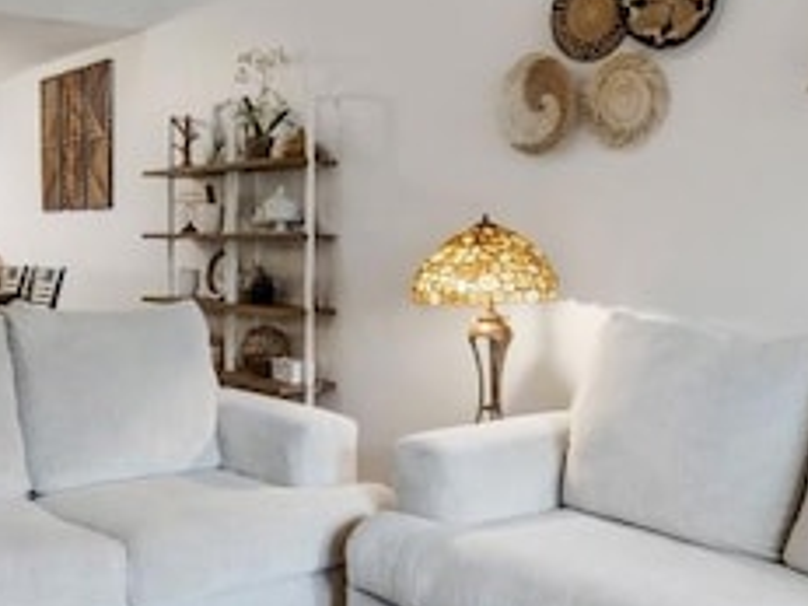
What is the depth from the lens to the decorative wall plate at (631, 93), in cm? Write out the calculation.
Edges: (626, 49), (626, 148)
Physical size parallel to the image plane ~ 30.2 cm
Size in the image = 148 - 49 = 99 px
Focal length ~ 1070 px
Depth = focal length * physical size / size in the image = 1070 * 30.2 / 99 = 326.4 cm
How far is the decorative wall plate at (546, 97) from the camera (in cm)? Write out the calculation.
Edges: (541, 52), (541, 155)
Physical size parallel to the image plane ~ 33.4 cm
Size in the image = 155 - 52 = 103 px
Depth = focal length * physical size / size in the image = 1070 * 33.4 / 103 = 347.0 cm
